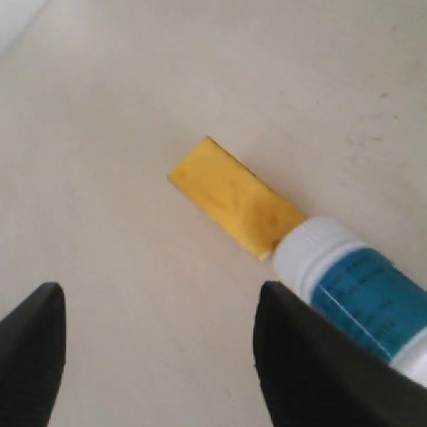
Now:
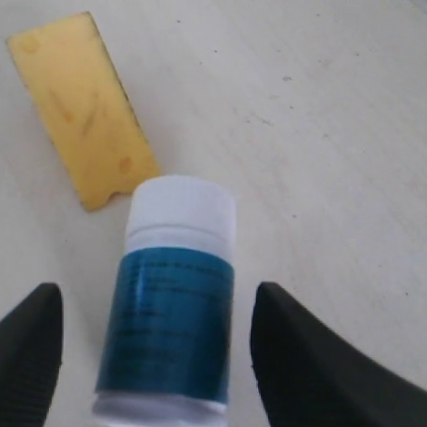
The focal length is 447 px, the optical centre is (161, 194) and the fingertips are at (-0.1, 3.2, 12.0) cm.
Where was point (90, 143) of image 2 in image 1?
[243, 215]
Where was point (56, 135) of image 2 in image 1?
[220, 220]
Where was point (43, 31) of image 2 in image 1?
[185, 162]
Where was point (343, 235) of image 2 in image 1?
out of view
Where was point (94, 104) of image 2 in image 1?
[235, 190]
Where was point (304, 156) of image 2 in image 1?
[420, 153]
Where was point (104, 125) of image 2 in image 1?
[247, 200]
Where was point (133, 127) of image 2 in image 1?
[268, 193]
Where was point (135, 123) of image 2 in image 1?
[268, 189]
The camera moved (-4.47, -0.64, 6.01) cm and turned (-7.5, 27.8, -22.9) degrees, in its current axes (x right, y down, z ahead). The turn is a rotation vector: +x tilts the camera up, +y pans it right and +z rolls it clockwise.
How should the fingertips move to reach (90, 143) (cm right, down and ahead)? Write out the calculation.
Match in image 1: (243, 215)
Lens distortion: small
With the camera's turn undone = (243, 215) rotated by (7.5, -27.8, 22.9) degrees = (23, 143)
Parallax in x = 23 - 90 = -67 px
Pixels from centre = 23 - 161 = -138 px
Depth = (focal length * move right - pixels from centre * move ahead) / parallax = (447 * (-4.47) - (-138) * 6.01) / (-67) = (-1998.09 - (-829.38)) / (-67) = -1168.71 / (-67) = 17.4 cm
Right of the camera = (x - centre x) * depth / focal length = (90 - 161) * 17.4 / 447 = -2.8 cm
Down from the camera = (y - centre y) * depth / focal length = (143 - 194) * 17.4 / 447 = -2.0 cm
Offset = (right, down, depth) - fingertips = (-2.8, -2.0, 17.4) - (-0.1, 3.2, 12.0) = (-2.7, -5.2, 5.4) cm
Between the fingers? no
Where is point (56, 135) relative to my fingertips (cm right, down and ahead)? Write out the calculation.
Match in image 1: (220, 220)
Lens distortion: small
With the camera's turn undone = (220, 220) rotated by (7.5, -27.8, 22.9) degrees = (-2, 138)
Parallax in x = -2 - 56 = -58 px
Pixels from centre = -2 - 161 = -163 px
Depth = (focal length * move right - pixels from centre * move ahead) / parallax = (447 * (-4.47) - (-163) * 6.01) / (-58) = (-1998.09 - (-979.63)) / (-58) = -1018.46 / (-58) = 17.6 cm
Right of the camera = (x - centre x) * depth / focal length = (56 - 161) * 17.6 / 447 = -4.1 cm
Down from the camera = (y - centre y) * depth / focal length = (135 - 194) * 17.6 / 447 = -2.3 cm
Offset = (right, down, depth) - fingertips = (-4.1, -2.3, 17.6) - (-0.1, 3.2, 12.0) = (-4.0, -5.5, 5.6) cm
Between the fingers? no
